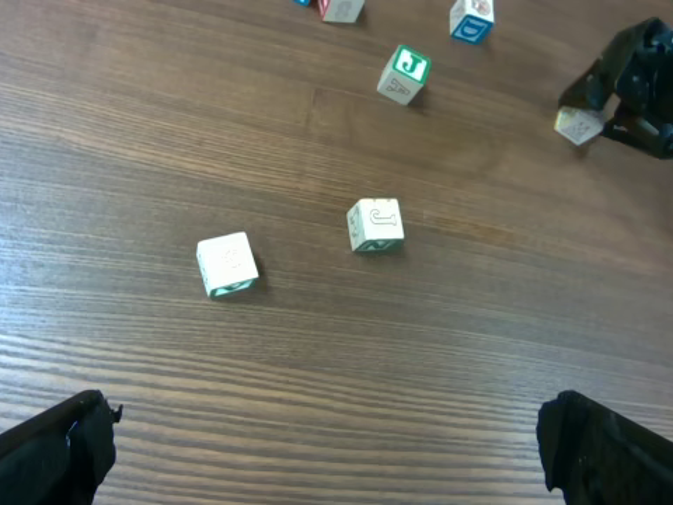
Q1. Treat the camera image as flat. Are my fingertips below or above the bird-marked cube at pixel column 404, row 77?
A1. Below.

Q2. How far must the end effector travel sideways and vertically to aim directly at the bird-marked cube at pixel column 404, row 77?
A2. Right 5.5 centimeters; up 3.8 centimeters.

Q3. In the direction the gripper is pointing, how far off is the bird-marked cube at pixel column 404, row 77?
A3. 31.9 centimeters.

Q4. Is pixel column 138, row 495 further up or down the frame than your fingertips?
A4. Down.

